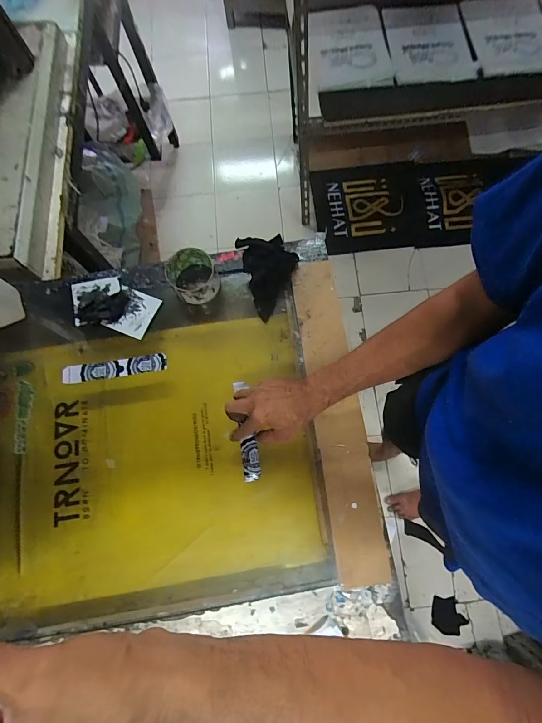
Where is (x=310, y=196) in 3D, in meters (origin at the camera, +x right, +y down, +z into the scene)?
(0.172, -0.654, 1.469)

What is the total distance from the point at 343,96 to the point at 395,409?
1072 mm

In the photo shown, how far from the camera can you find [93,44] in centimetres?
110.2

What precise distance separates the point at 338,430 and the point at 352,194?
53.49 inches

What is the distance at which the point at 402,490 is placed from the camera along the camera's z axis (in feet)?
4.04

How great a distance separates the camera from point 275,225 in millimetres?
1625

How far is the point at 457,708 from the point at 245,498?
40.1 centimetres

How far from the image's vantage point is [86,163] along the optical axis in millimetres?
1283

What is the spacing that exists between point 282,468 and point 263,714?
397mm

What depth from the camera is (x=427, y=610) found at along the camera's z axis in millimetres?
1056

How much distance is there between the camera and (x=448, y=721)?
0.612 ft

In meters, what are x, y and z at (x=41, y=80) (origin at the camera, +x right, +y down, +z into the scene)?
(-0.474, -0.580, 0.831)

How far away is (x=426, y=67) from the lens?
3.868 feet

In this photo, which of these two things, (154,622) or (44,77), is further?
(44,77)

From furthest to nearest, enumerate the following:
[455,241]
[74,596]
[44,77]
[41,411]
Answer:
1. [455,241]
2. [44,77]
3. [41,411]
4. [74,596]

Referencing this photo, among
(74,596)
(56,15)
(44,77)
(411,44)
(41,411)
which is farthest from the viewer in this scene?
(411,44)

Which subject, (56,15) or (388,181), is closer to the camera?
(56,15)

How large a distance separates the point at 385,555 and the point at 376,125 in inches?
50.41

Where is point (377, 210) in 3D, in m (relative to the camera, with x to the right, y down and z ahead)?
(0.477, -0.643, 1.547)

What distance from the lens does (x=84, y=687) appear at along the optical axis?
165 mm

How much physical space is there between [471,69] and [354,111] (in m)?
0.38

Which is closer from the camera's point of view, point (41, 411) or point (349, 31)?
point (41, 411)

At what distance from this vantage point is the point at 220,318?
652 millimetres
